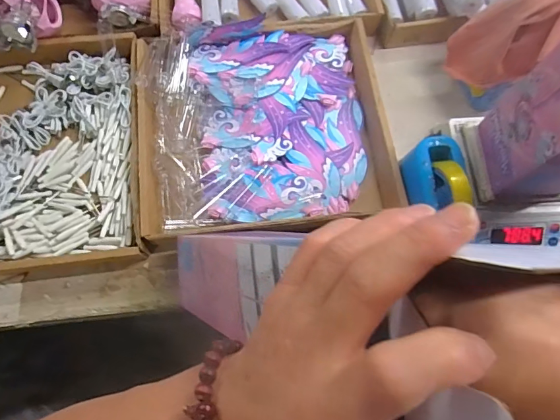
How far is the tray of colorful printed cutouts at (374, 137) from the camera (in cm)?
64.2
